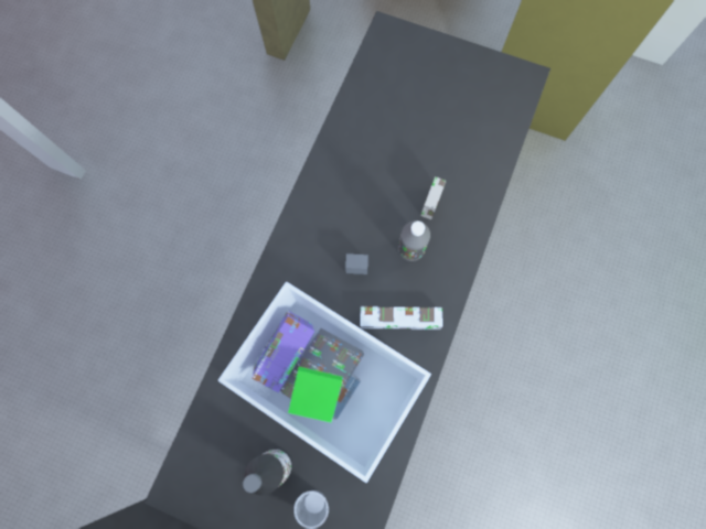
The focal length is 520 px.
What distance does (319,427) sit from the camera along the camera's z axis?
1.260m

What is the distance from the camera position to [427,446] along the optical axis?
1884mm

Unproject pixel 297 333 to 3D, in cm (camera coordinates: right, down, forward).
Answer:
(-12.6, 15.7, 118.3)

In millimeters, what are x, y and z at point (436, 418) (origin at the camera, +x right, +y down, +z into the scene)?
(305, 564, 1909)

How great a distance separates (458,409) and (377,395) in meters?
0.748

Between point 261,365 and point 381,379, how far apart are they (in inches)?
11.87

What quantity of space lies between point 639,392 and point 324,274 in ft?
4.388

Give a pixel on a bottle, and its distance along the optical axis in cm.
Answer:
(414, 240), 124.0 cm

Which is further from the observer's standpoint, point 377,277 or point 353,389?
point 377,277

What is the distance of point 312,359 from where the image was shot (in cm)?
122.1

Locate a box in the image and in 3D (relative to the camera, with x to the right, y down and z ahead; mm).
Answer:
(400, 317), at (119, 133, 1291)

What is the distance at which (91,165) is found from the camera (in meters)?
2.193

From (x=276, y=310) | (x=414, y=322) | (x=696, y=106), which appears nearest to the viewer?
(x=276, y=310)

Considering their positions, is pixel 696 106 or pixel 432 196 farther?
pixel 696 106

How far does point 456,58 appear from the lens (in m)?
1.524

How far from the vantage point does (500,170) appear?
1430 mm

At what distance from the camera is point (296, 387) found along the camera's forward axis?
44.07 inches

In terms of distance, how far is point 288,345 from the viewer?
3.878 feet

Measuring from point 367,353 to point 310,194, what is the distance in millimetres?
456
